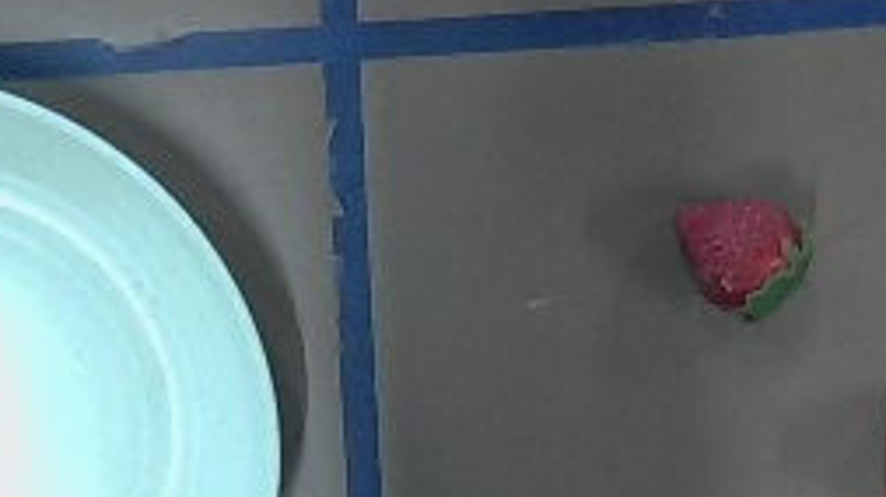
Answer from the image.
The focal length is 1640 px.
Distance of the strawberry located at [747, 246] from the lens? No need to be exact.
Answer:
43 cm.
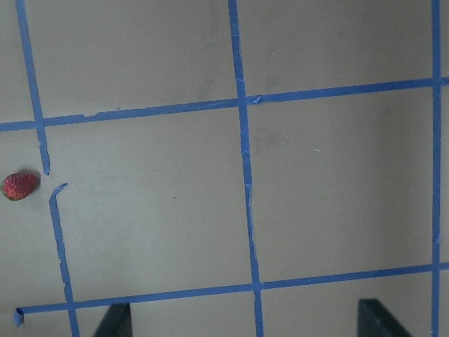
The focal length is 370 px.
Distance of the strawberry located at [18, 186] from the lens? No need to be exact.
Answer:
43 cm.
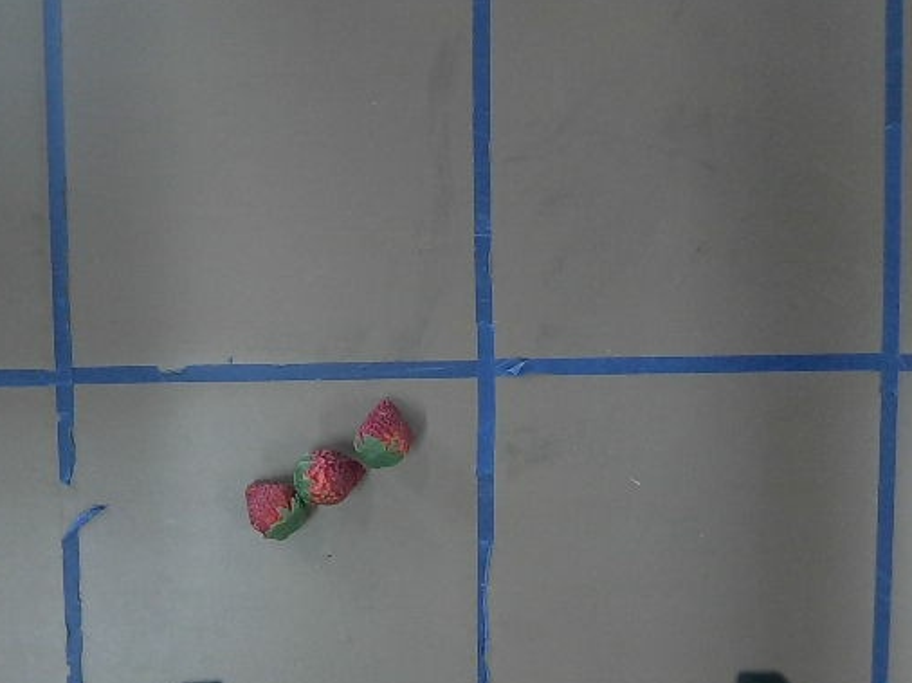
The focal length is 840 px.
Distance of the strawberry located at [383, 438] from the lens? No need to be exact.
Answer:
47 cm.
